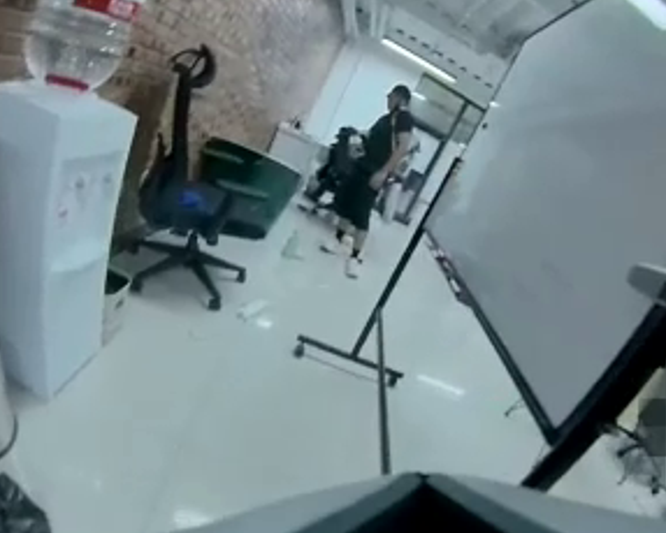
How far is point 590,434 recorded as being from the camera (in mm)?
278

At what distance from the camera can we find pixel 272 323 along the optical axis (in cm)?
167.6

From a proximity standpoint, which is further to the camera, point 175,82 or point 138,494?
point 175,82

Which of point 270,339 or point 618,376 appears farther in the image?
point 270,339

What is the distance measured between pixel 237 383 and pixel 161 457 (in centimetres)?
40.9

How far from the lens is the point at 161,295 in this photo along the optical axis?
1510 mm

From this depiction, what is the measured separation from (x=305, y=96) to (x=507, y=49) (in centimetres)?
234.0

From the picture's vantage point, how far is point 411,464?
116.5 centimetres

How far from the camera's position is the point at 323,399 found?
1334 millimetres

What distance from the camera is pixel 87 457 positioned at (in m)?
0.761

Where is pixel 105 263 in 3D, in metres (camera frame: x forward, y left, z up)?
(0.980, 0.672, 0.021)

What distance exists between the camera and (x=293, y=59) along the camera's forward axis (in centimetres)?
296.3

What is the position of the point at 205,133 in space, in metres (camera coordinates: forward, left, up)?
(2.116, 0.795, 0.822)

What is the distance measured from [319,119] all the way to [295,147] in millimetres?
1081

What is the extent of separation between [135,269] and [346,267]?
1557 millimetres

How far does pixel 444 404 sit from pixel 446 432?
204mm

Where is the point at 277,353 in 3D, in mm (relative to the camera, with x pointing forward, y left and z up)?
(1483, 245, -369)

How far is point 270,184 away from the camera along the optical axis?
225.1 cm

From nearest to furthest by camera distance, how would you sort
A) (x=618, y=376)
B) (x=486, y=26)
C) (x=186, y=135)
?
(x=618, y=376)
(x=186, y=135)
(x=486, y=26)

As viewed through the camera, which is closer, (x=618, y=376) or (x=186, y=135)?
(x=618, y=376)

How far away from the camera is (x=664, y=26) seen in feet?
0.975

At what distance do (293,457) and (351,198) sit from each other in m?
2.254

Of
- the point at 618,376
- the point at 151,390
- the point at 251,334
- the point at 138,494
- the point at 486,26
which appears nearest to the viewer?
the point at 618,376
